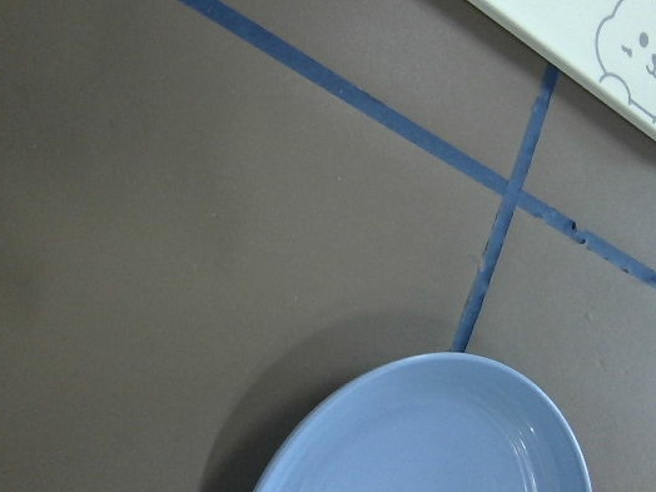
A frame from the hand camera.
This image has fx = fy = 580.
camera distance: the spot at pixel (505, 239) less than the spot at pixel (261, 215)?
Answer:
No.
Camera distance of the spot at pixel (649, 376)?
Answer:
I'd estimate 14.6 inches.
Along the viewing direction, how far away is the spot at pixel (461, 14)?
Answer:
The depth is 11.9 inches.
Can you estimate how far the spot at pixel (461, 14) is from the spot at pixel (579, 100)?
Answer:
Approximately 3.6 inches.
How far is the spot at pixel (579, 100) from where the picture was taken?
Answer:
Approximately 13.4 inches.
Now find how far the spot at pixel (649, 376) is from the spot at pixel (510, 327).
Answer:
Roughly 4.7 inches.
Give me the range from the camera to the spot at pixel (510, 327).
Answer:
It's about 12.6 inches away.
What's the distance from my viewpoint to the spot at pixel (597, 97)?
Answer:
The depth is 13.4 inches.
